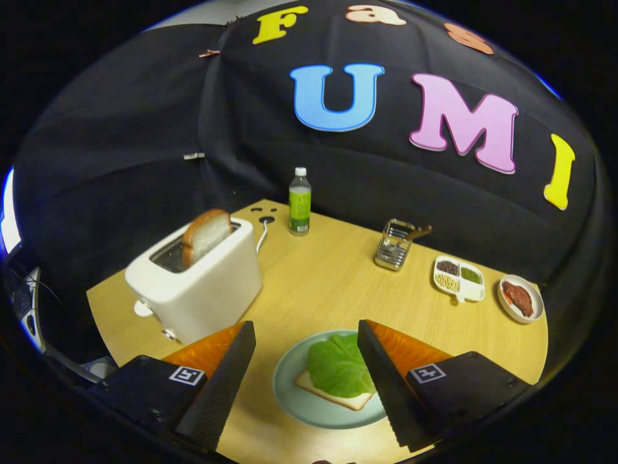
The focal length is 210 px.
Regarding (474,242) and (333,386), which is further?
(474,242)

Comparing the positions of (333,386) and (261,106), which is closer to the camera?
(333,386)

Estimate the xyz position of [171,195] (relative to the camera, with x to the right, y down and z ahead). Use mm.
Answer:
(-587, -185, 756)

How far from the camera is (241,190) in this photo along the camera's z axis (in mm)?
928

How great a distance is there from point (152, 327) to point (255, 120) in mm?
867

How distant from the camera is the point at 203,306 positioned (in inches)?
9.15

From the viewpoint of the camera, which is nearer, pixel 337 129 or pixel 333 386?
pixel 333 386

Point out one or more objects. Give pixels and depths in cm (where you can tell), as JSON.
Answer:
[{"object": "wooden table", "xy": [330, 290], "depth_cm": 42.7}, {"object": "pale green plate", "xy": [304, 403]}, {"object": "white toaster", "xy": [195, 287], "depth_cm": 21.5}, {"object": "green bottle", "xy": [299, 201], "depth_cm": 57.8}, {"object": "white divided dish", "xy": [459, 278], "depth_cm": 43.0}, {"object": "metal rack", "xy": [396, 245], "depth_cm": 47.5}]

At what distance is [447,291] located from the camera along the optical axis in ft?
1.310

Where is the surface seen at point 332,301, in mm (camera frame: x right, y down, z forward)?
(47, 158, 399)

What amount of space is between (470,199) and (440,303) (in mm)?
388

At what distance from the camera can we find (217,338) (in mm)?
110

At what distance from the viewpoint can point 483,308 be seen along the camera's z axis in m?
0.341

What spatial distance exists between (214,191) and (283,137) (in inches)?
17.33

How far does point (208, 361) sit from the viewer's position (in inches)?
3.17

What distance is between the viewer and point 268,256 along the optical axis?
538 mm

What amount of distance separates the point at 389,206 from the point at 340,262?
0.297 m

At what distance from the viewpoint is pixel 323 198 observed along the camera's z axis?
2.508ft
